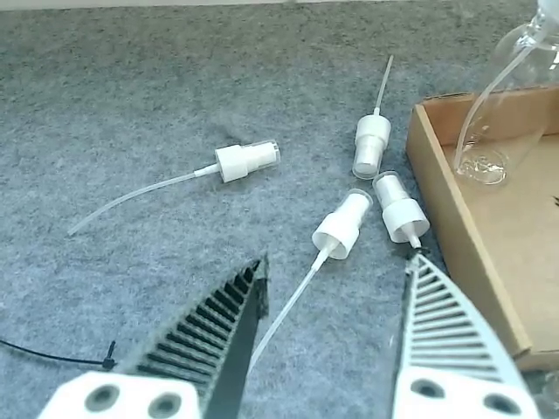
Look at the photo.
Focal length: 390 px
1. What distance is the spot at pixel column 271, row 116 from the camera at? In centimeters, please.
30.5 cm.
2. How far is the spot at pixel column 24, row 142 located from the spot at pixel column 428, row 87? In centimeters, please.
31.7 cm.
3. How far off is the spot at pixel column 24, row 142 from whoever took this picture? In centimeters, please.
30.5 cm.
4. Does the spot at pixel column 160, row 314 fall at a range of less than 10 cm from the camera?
No.
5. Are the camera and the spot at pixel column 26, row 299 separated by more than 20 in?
No.
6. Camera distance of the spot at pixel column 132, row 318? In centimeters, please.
22.0 cm.
